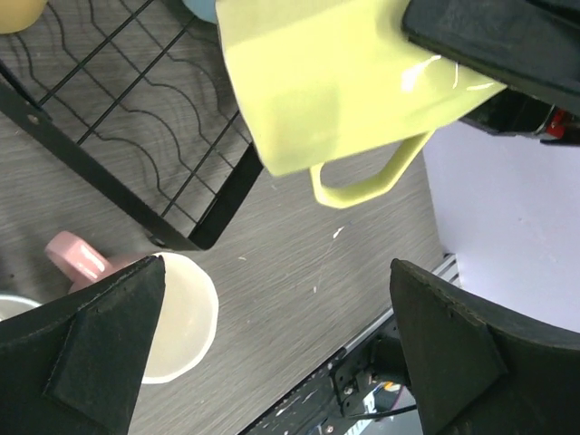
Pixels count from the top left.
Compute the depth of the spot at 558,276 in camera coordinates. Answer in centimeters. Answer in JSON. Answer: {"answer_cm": 66.9}
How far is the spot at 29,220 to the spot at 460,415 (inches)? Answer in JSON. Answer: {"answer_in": 12.6}
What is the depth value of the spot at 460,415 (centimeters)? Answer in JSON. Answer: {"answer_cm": 9.1}
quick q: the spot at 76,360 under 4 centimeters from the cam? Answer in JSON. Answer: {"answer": false}
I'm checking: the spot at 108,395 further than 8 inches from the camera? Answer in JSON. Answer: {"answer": false}
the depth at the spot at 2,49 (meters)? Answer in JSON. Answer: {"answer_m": 0.281}
